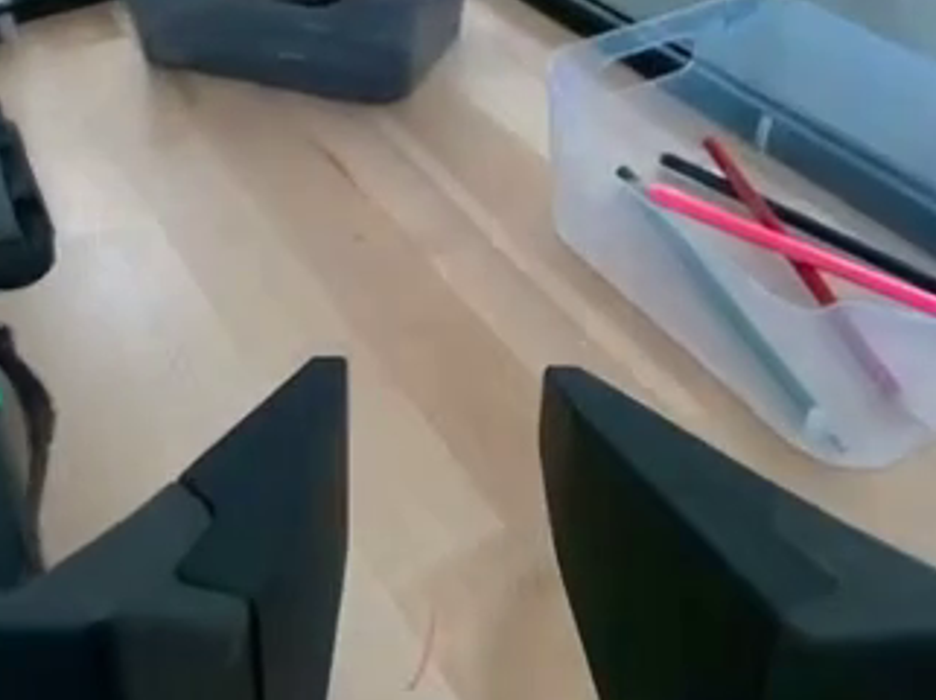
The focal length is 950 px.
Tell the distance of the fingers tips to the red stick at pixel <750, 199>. The straight-line distance between the gripper tips and the red stick at pixel <750, 199> is 36.3 centimetres.
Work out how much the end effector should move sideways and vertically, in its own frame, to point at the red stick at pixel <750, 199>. The in-plane displacement from the gripper axis to the red stick at pixel <750, 199> amounts to 17.1 centimetres to the right and 7.3 centimetres down.
